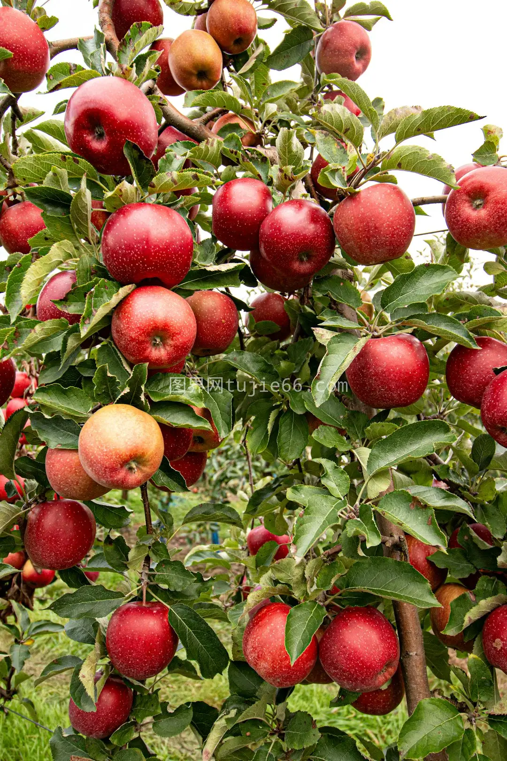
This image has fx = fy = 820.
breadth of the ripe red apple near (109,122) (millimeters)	80
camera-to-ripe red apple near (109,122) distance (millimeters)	631
